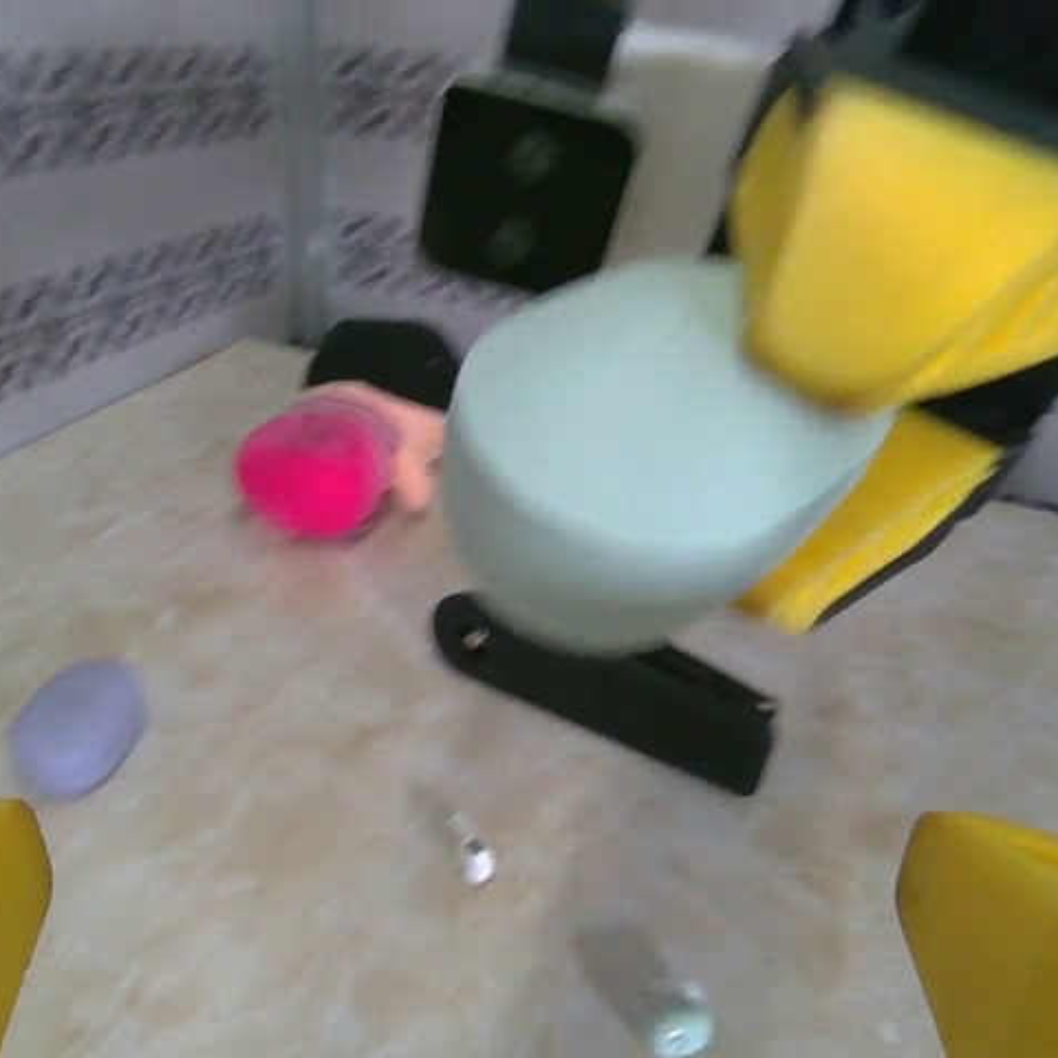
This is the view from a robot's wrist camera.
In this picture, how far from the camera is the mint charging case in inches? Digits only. 3.4
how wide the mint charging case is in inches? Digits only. 1.6
